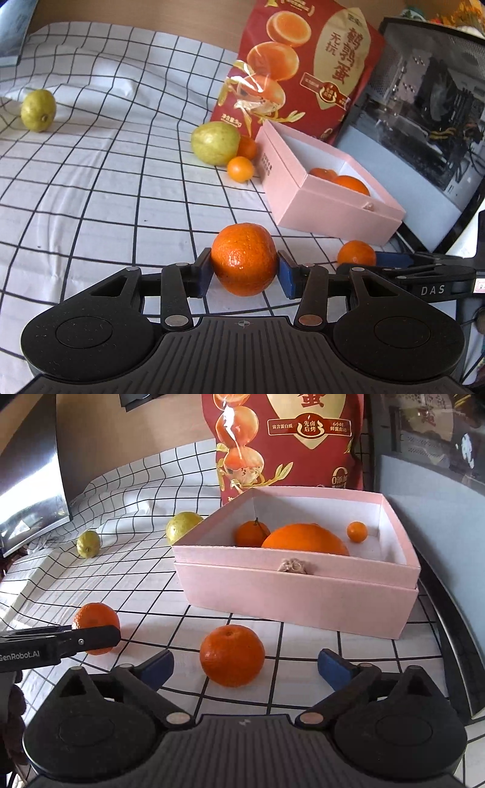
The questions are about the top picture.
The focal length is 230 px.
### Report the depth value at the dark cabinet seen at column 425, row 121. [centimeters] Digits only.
29.8

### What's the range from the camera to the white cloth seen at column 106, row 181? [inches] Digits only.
7.6

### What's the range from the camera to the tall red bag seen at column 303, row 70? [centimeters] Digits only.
33.6

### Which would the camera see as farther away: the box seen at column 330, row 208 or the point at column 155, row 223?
box seen at column 330, row 208

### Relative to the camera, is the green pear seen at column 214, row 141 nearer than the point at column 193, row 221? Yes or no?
No.

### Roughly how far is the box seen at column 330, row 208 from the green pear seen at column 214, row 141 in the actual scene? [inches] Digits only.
6.2

